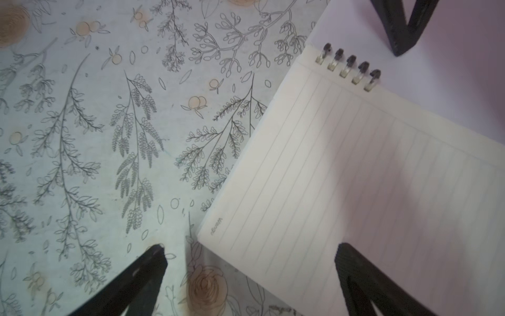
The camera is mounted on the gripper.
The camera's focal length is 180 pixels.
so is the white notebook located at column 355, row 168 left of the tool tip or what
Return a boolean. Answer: False
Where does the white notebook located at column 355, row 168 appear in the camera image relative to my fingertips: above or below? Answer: Above
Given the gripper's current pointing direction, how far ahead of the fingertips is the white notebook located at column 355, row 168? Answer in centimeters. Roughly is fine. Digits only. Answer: 5
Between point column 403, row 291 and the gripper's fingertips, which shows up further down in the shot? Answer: Point column 403, row 291
